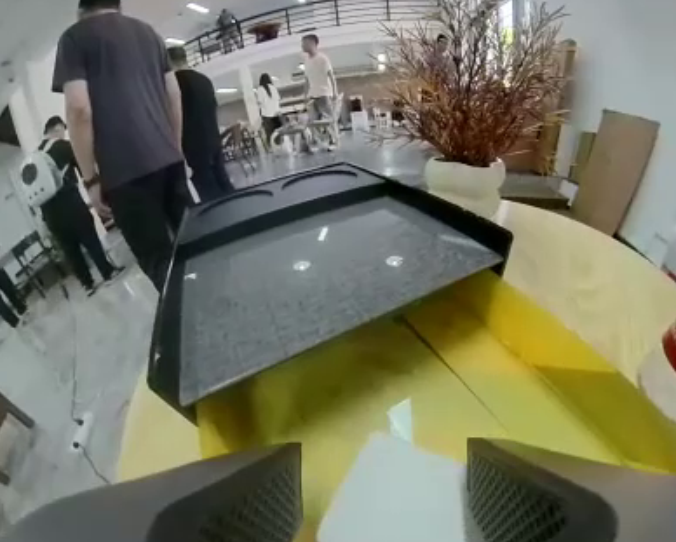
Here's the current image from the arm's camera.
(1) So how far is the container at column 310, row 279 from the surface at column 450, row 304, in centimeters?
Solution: 11.0
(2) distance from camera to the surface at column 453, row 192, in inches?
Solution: 11.9
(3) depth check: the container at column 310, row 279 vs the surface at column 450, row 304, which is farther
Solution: surface at column 450, row 304
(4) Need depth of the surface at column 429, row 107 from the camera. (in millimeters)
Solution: 241
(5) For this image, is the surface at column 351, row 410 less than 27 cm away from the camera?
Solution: Yes.
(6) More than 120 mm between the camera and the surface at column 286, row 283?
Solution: Yes.
